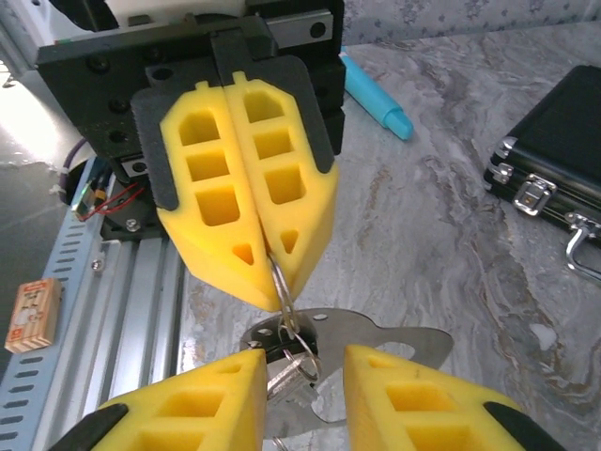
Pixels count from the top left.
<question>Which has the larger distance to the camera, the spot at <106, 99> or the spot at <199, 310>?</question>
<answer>the spot at <199, 310></answer>
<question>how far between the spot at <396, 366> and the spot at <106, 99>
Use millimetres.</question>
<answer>about 117 millimetres</answer>
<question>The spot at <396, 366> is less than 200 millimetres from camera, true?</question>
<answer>yes</answer>
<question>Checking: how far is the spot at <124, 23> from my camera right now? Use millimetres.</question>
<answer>about 131 millimetres</answer>
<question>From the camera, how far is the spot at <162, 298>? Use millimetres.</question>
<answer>about 331 millimetres</answer>
